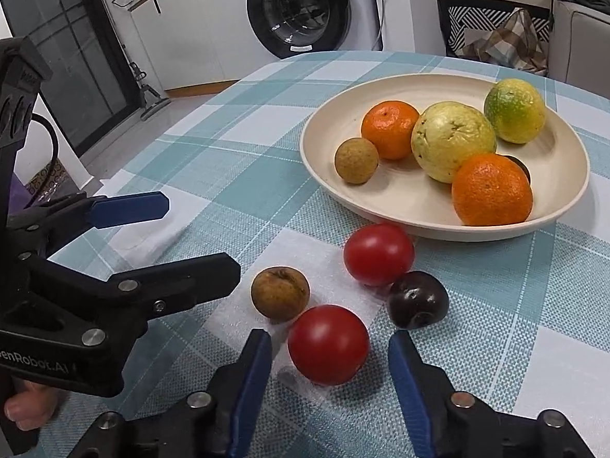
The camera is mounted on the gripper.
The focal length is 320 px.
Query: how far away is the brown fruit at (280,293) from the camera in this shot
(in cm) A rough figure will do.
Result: Estimated at 14 centimeters.
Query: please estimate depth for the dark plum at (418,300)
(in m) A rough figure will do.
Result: 0.12 meters.
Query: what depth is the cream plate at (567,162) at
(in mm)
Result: Its depth is about 161 millimeters.
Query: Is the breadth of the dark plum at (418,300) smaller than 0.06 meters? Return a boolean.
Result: True
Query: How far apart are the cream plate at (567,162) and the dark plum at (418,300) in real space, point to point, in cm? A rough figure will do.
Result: The distance is about 15 centimeters.
